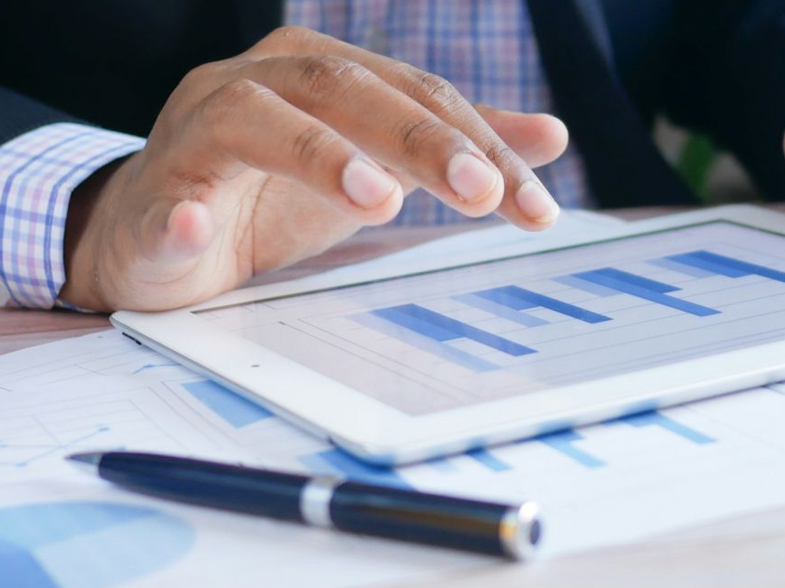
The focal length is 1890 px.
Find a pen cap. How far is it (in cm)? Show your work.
Location: (437, 518)
Endpoints: (329, 504), (542, 534)
Size in pixels = √((542 - 329)² + (534 - 504)²) = 215 px
Physical size ≈ 5.0 cm
Depth = focal length × physical size / size in pixels = 1890 × 5.0 / 215 = 44.0 cm
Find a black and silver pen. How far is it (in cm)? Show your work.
Location: (327, 503)
Endpoints: (68, 460), (539, 534)
Size in pixels = √((539 - 68)² + (534 - 460)²) = 477 px
Physical size ≈ 11.5 cm
Depth = focal length × physical size / size in pixels = 1890 × 11.5 / 477 = 45.6 cm
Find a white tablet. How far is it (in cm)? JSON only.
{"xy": [585, 324], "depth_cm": 60.6}
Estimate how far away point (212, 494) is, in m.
0.467
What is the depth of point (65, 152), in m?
0.711
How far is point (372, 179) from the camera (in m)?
0.586
